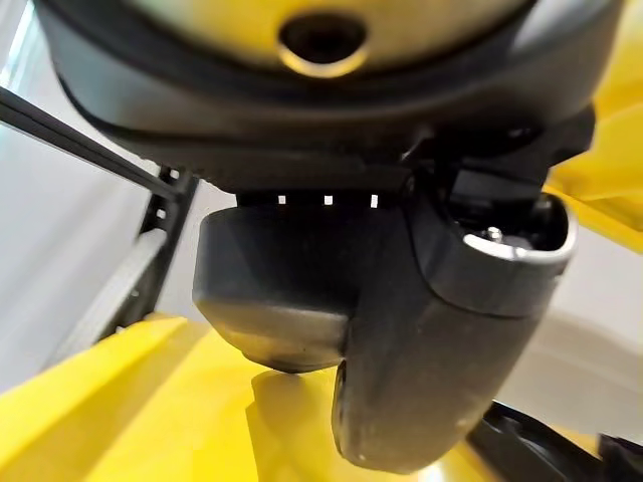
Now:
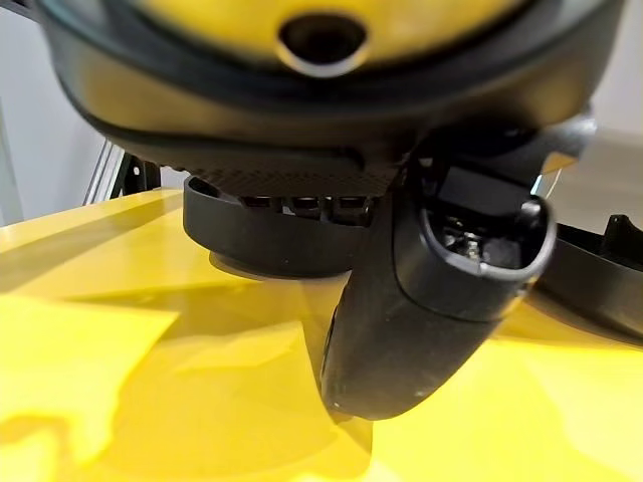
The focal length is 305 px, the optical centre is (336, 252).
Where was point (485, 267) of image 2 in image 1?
moved
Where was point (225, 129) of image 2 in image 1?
on the gripper
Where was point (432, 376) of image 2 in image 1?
on the gripper
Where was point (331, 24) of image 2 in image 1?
on the gripper
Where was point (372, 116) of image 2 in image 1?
on the gripper
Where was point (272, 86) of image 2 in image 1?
on the gripper
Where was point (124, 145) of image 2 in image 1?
on the gripper
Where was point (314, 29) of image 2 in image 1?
on the gripper
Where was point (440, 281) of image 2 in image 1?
on the gripper
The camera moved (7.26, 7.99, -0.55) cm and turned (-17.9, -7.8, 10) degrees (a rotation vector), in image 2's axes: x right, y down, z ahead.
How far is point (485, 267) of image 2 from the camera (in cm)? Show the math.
In image 1: it moved, so can't triangulate
Depth ≈ 5.5 cm
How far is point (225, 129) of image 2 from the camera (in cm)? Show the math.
In image 1: it moves with the camera, so can't triangulate
Depth ≈ 5.5 cm
